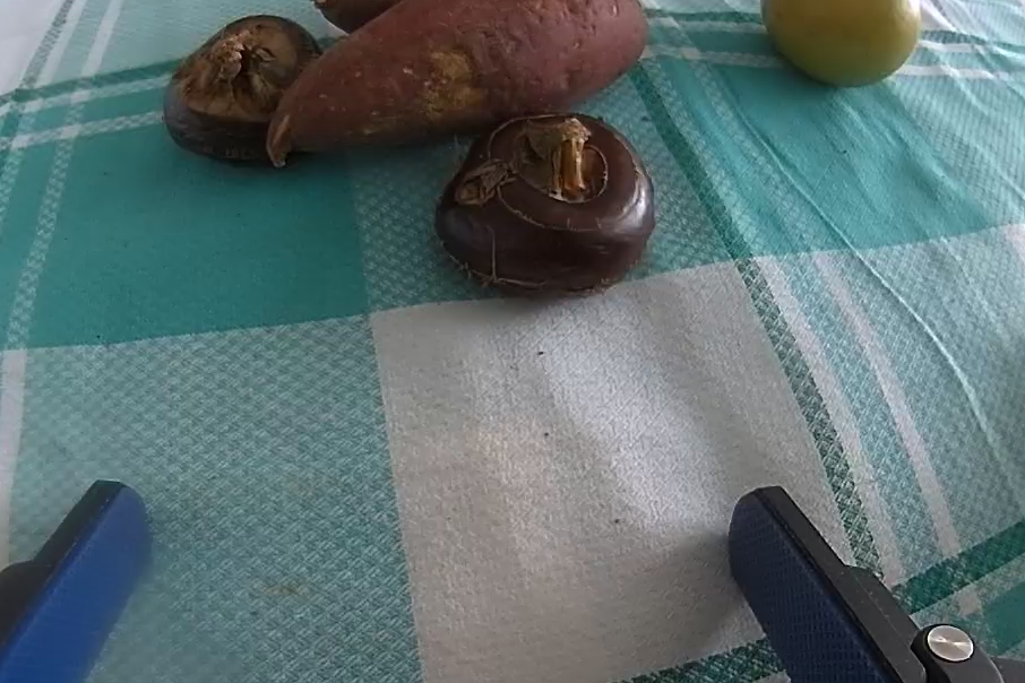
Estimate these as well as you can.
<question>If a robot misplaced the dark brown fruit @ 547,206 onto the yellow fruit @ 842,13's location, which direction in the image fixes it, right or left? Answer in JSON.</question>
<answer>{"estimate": "left"}</answer>
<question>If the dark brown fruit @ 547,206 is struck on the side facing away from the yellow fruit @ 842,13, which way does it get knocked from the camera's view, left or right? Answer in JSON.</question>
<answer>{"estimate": "right"}</answer>
